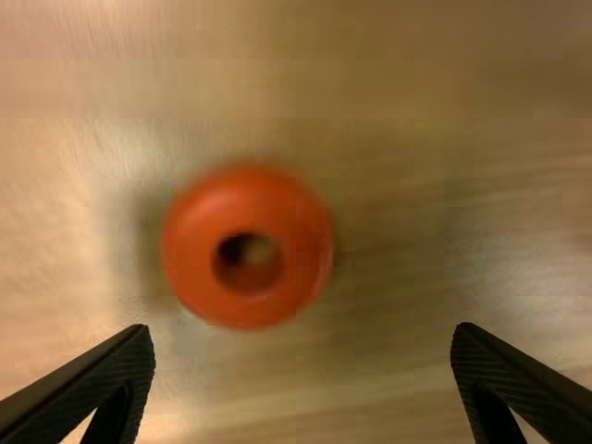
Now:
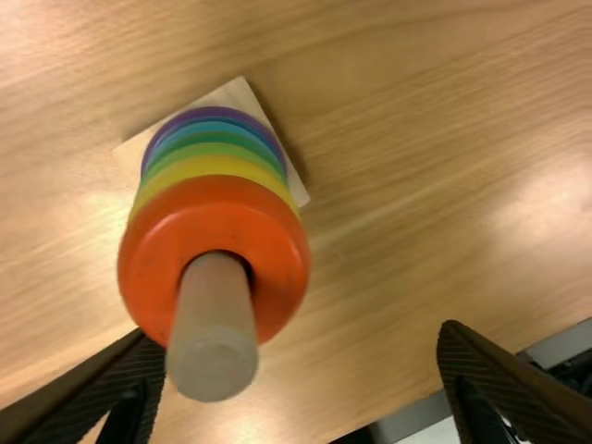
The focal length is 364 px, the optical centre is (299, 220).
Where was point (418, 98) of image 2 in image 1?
out of view
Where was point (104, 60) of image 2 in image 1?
out of view
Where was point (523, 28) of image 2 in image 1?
out of view
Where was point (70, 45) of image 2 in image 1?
out of view
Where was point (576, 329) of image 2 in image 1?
out of view
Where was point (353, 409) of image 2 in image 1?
out of view
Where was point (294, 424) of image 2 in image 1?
out of view
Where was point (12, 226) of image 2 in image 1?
[387, 116]
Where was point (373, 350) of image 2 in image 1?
out of view
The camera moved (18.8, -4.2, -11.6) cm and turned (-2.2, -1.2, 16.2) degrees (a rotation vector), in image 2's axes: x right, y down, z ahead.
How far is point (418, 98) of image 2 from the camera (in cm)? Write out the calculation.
Match in image 1: out of view, so can't triangulate
Estimated depth ~ 24.0 cm
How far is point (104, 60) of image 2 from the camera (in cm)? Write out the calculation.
Match in image 1: out of view, so can't triangulate
Estimated depth ~ 19.8 cm
